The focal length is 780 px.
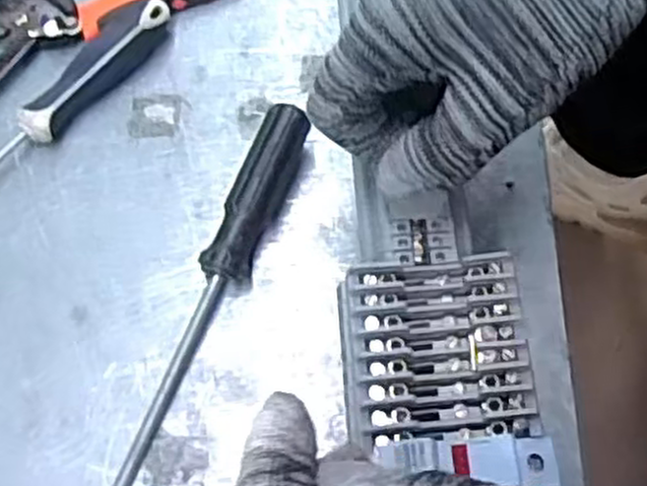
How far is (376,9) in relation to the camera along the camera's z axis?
0.251 m

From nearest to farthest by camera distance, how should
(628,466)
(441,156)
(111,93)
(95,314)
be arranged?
1. (441,156)
2. (95,314)
3. (111,93)
4. (628,466)

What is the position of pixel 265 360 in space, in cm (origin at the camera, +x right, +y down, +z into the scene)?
(-2.3, 4.9, 33.2)

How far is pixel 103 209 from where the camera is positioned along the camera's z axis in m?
0.361

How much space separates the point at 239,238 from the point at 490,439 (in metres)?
0.132

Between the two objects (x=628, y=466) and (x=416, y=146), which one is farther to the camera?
(x=628, y=466)

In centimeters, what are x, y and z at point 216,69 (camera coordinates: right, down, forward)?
(-5.2, -8.5, 38.9)

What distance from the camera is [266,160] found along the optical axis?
34.1 cm

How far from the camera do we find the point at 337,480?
184 millimetres

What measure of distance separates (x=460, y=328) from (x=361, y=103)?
0.091 metres

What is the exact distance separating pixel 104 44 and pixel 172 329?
14.0 cm

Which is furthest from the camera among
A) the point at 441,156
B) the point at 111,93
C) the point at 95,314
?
the point at 111,93

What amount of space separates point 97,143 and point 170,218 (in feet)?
0.175

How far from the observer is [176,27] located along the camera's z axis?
398 millimetres

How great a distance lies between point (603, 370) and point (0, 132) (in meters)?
0.612

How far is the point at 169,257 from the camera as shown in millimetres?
353

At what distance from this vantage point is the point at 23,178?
37.0 centimetres

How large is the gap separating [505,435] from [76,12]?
28.4 centimetres

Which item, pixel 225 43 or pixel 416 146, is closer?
pixel 416 146

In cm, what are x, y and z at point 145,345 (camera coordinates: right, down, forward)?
(-7.3, 4.2, 33.6)

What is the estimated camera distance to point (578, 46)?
0.240 metres

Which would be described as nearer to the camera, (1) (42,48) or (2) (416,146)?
(2) (416,146)

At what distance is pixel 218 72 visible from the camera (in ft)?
1.275
